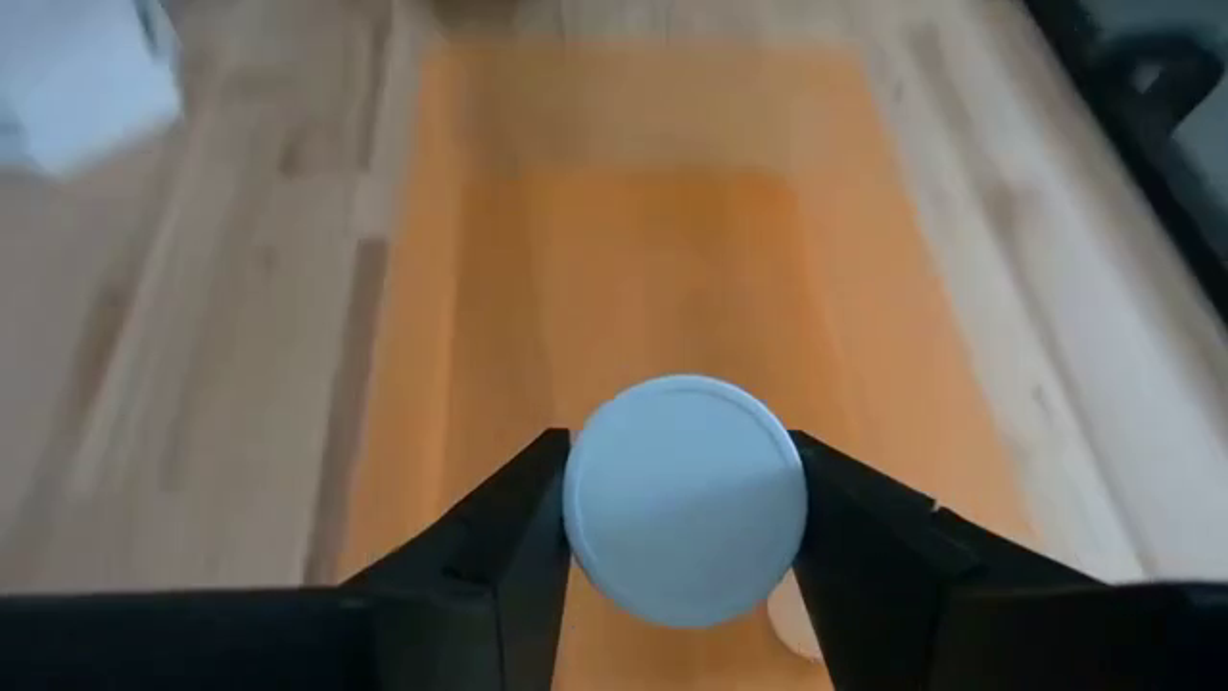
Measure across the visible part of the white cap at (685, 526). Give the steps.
Real size ≈ 3.5 cm
Opposite edges: (685, 377), (685, 626)
Size in the image = 626 - 377 = 249 px
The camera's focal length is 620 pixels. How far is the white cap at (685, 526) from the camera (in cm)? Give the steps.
Distance = focal length · real size / size in the image = 620 · 3.5 / 249 = 8.7 cm
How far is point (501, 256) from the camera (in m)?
0.285
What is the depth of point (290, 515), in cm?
22.3
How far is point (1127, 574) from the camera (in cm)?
23.3
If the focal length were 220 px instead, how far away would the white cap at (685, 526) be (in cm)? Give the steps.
Distance = focal length · real size / size in the image = 220 · 3.5 / 249 = 3.1 cm
